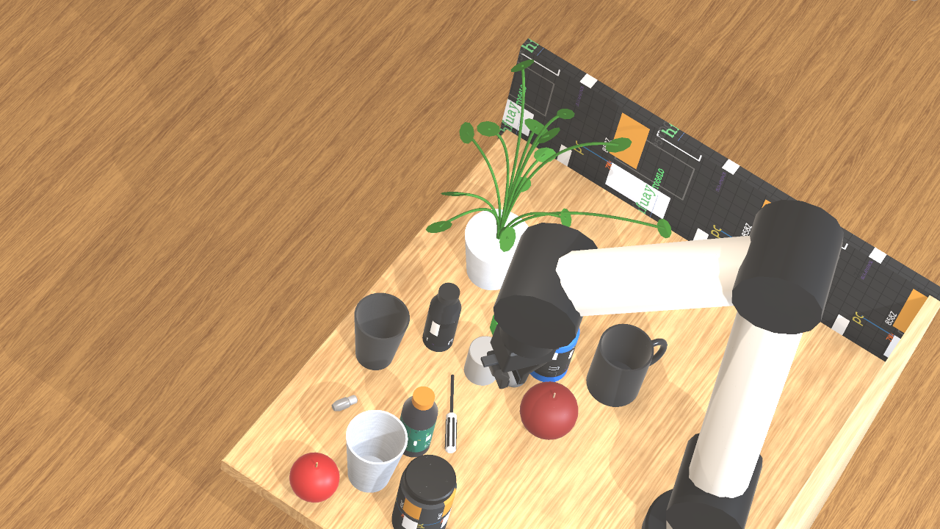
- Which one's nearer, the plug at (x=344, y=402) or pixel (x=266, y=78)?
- The plug at (x=344, y=402).
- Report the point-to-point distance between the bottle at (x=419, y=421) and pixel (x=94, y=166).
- Approximately 4 feet.
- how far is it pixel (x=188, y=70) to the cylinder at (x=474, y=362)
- Approximately 4 feet.
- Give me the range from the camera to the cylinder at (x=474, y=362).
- Approximately 10 feet.
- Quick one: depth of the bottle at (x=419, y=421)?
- Approximately 10 feet.
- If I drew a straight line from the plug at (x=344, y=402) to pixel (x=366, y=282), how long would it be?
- Approximately 3 feet.
